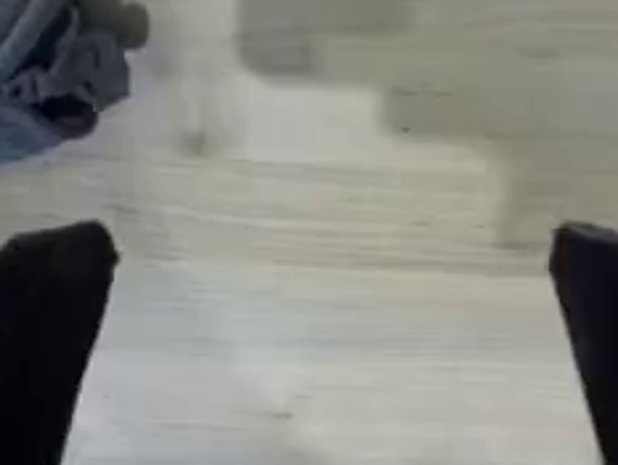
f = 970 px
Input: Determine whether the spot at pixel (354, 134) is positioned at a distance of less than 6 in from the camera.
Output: Nope
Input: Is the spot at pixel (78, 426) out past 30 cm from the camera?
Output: Yep
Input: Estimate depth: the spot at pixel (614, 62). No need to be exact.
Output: 35 cm
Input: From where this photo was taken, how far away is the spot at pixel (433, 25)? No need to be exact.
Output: 35 cm
